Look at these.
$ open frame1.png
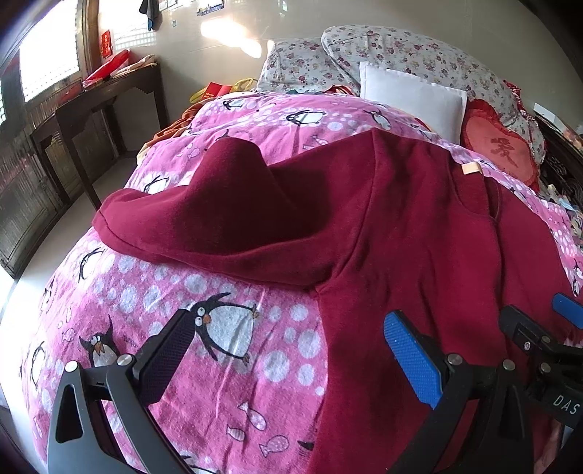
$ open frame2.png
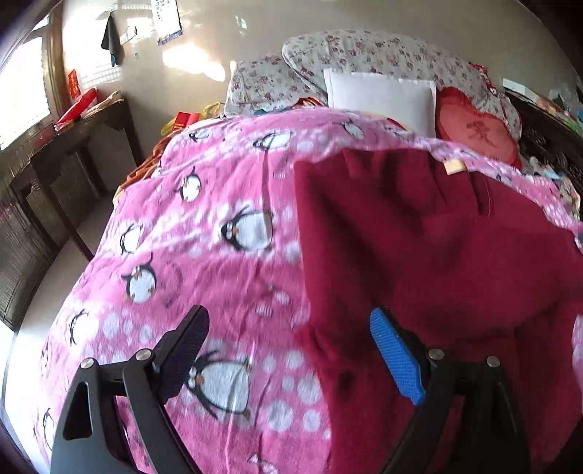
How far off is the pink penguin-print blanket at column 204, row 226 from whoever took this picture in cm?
21.2
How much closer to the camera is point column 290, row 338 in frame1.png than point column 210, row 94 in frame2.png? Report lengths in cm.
86.4
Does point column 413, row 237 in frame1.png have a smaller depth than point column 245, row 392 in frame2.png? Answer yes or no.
No.
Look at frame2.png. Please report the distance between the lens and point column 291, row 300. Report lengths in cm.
17.3
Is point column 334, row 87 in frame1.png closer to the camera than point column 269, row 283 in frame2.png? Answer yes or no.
No.
